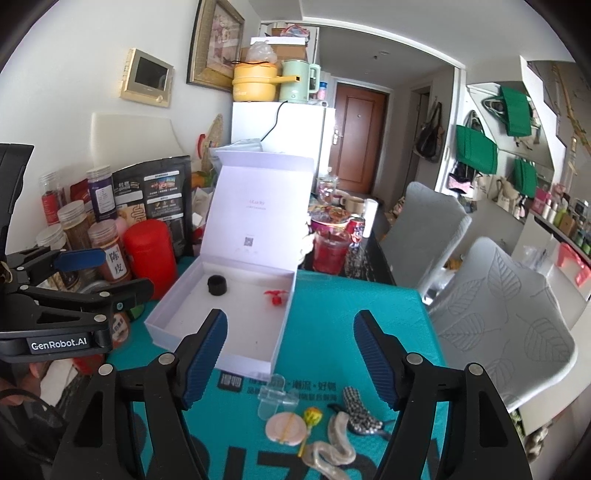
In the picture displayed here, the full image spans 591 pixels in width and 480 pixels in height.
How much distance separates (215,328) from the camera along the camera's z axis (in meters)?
0.10

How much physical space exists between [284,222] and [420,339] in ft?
1.22

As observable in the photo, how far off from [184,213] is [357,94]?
3835 mm

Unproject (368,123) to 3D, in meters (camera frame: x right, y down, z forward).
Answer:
(1.313, -2.185, 3.252)

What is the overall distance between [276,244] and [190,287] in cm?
20.7

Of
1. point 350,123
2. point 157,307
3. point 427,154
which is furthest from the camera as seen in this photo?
point 350,123

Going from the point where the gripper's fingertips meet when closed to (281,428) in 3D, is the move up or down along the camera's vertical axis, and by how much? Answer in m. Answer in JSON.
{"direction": "down", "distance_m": 0.197}

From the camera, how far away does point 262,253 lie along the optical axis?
471 millimetres

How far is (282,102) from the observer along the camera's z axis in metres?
0.91

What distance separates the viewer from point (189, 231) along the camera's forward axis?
0.53 m

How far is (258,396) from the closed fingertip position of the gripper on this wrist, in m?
0.24

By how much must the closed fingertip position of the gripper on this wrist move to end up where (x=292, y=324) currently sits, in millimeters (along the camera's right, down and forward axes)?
(3, 100, 286)

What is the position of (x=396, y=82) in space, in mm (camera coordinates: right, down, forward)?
(1535, -2443, 2341)

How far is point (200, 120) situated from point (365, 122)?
3.37 m

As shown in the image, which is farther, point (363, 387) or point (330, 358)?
point (330, 358)

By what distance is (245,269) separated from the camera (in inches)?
18.96

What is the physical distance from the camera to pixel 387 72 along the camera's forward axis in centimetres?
204.7

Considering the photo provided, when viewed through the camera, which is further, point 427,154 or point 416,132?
point 416,132

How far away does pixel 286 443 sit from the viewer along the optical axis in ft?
0.71

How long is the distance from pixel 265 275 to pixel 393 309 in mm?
286

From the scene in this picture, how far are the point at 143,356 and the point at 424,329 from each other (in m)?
0.54

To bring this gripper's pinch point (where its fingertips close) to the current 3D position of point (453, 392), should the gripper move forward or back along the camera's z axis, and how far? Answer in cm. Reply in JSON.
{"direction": "back", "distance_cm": 7.1}

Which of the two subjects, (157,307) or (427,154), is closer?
(157,307)

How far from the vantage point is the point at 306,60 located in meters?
0.94

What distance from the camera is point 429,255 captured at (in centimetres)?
71.5

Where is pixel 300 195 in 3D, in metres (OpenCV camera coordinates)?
(0.021, -0.121, 0.478)

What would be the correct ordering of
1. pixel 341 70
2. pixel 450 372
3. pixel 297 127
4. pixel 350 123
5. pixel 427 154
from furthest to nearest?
pixel 350 123, pixel 341 70, pixel 427 154, pixel 297 127, pixel 450 372
